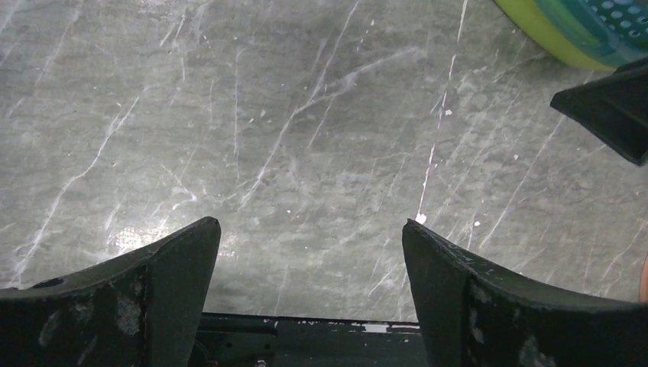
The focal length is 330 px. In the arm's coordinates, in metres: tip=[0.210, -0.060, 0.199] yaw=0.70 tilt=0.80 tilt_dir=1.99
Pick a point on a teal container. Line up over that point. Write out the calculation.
Teal container: at (601, 24)
Going straight down, the gripper lands at: (266, 179)
Offset right in the image ~ 0.288 m
Offset up in the image ~ 0.145 m
Image right, in the arm's axes = (cos(yaw), sin(yaw)) = (cos(0.70), sin(0.70)) = (0.765, 0.644)
Image up, in the arm's axes = (-sin(yaw), cos(yaw)) = (-0.644, 0.765)
Move = offset right * image right + offset up * image up = 0.288 * (0.765, 0.644) + 0.145 * (-0.644, 0.765) = (0.127, 0.296) m
Goal = tip + move = (0.210, -0.060) + (0.127, 0.296) = (0.337, 0.236) m
Length of the move = sqrt(0.127**2 + 0.296**2) = 0.322 m
Lined up to begin with (within 0.02 m)? 0.322 >= 0.02, so no
